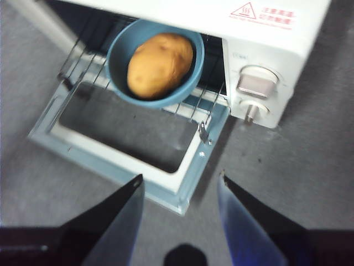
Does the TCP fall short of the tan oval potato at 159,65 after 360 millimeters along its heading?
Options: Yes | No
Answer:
No
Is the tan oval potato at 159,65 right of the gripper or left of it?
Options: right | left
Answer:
left
